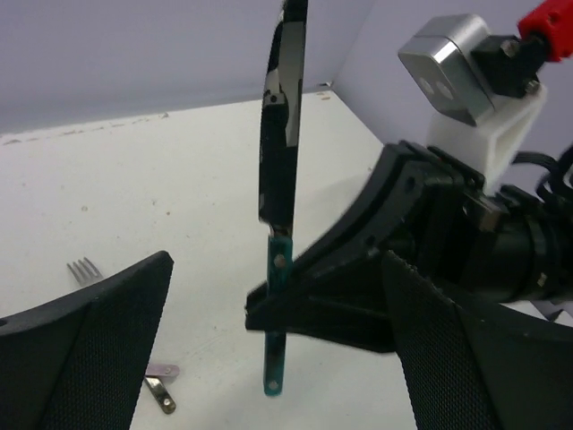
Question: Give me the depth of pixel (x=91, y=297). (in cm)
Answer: 9.5cm

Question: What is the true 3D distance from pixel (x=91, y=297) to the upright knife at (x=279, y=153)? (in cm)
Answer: 8.8cm

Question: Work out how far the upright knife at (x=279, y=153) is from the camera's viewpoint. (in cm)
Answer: 14.9cm

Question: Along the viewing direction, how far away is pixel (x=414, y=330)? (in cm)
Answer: 11.0cm

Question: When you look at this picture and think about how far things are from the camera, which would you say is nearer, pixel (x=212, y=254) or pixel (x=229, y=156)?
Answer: pixel (x=212, y=254)

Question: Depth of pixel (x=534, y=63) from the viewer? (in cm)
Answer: 12.9cm

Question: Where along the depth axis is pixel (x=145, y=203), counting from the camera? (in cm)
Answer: 50.6cm

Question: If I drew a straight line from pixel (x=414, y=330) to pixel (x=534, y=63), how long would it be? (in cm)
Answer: 10.8cm

